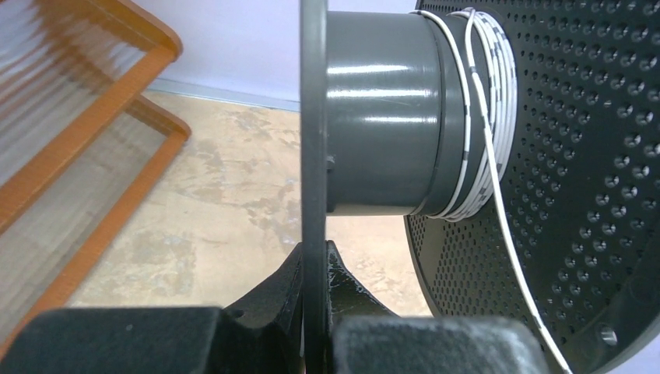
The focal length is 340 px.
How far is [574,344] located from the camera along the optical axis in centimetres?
8.5

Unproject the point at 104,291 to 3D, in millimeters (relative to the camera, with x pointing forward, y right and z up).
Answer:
(370, -257, -113)

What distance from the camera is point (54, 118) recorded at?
0.403 m

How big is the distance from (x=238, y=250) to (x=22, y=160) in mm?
264

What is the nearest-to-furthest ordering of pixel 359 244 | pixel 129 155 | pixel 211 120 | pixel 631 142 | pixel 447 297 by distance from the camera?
pixel 631 142 → pixel 447 297 → pixel 129 155 → pixel 211 120 → pixel 359 244

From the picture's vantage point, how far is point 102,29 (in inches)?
13.75

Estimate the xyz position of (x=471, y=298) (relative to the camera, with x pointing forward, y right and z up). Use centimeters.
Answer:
(13.3, 5.4, -4.3)

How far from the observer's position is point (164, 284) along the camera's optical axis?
1.326ft

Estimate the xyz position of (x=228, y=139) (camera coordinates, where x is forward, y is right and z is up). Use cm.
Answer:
(53.0, -16.9, 8.1)

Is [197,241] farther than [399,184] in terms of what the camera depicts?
Yes

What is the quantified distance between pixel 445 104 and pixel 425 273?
0.321ft

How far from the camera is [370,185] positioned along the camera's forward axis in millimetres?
116

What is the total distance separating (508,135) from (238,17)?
0.448m

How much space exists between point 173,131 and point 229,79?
0.148 meters

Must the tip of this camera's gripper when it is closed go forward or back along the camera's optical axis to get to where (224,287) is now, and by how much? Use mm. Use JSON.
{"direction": "forward", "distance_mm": 293}

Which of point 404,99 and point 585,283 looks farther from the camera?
point 404,99

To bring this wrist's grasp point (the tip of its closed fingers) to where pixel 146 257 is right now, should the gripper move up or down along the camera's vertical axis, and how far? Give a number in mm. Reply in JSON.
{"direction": "down", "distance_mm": 57}

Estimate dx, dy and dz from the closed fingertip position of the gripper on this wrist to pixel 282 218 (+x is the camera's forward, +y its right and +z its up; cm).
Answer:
(38.0, -7.6, -2.0)

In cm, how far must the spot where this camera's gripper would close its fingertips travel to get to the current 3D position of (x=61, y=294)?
33.4

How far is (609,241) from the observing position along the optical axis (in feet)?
0.259

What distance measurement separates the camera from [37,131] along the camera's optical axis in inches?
15.31

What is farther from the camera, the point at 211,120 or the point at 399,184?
the point at 211,120

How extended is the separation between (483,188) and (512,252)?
0.91 inches

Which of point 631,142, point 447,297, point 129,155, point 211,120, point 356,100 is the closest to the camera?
point 631,142

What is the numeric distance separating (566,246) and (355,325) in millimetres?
83

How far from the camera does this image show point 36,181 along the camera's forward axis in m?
0.246

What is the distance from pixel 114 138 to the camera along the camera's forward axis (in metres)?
0.436
